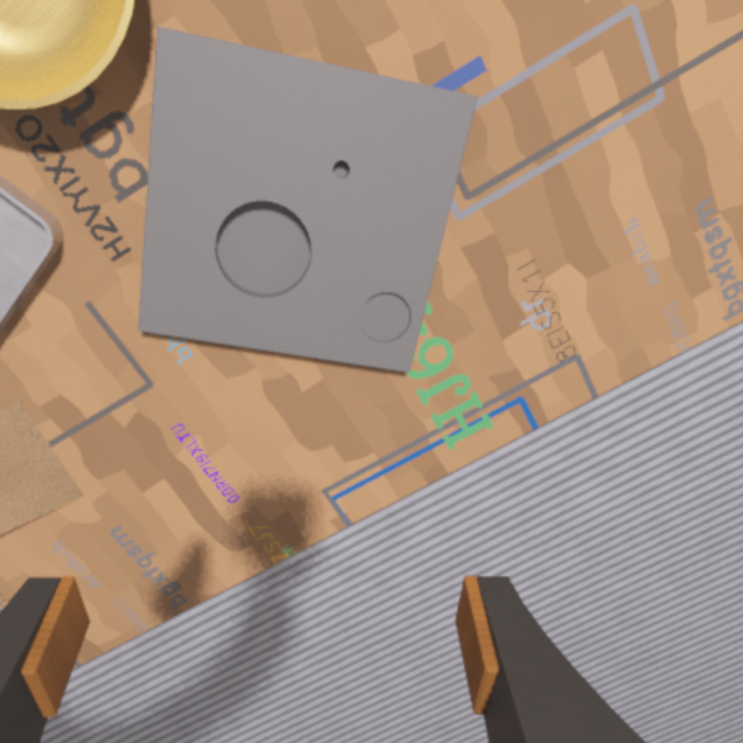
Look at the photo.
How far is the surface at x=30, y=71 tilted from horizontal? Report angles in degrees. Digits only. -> 43
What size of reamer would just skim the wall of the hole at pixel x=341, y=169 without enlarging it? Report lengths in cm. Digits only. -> 0.8
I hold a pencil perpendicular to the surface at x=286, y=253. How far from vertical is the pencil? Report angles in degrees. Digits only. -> 0
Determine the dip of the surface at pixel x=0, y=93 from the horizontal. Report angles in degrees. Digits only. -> 64
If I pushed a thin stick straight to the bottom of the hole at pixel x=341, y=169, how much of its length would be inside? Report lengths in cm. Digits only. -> 0.6
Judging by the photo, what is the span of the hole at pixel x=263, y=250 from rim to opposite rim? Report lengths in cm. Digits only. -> 4.7
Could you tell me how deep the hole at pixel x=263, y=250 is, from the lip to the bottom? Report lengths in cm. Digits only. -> 0.9
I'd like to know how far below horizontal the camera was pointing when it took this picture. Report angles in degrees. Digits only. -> 68
